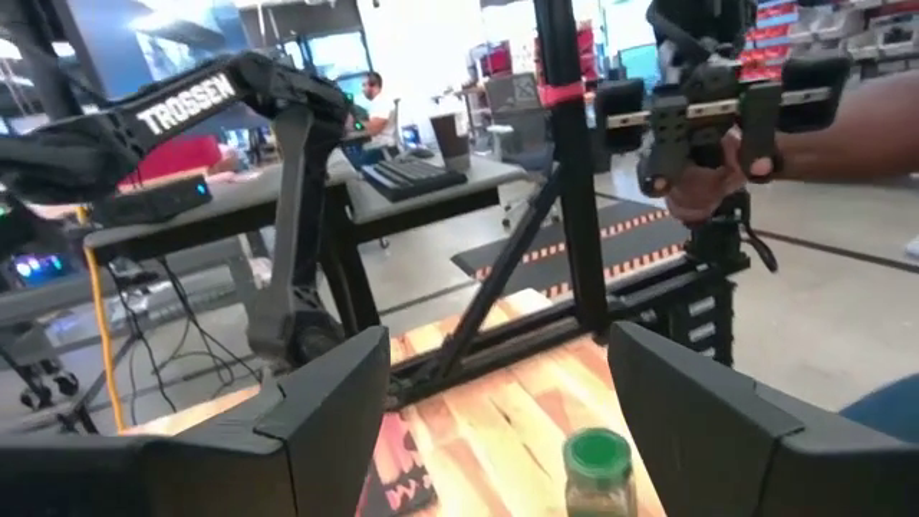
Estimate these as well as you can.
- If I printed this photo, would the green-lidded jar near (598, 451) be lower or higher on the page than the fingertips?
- Lower.
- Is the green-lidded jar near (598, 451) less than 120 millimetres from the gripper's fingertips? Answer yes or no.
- No.
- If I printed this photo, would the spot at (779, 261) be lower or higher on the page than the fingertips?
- Higher.
